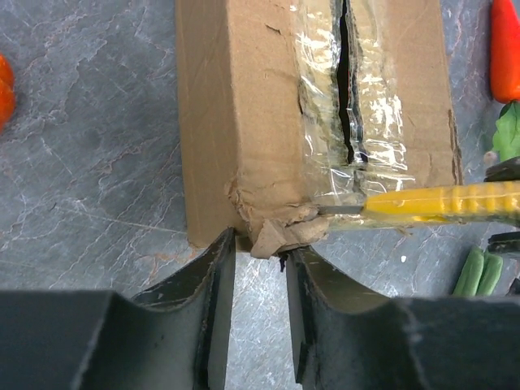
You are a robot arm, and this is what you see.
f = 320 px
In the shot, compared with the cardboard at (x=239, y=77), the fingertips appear lower.
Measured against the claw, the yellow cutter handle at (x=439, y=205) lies right.
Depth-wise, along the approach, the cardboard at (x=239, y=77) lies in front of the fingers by 3.4 centimetres.
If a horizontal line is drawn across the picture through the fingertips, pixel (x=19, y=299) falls below it.
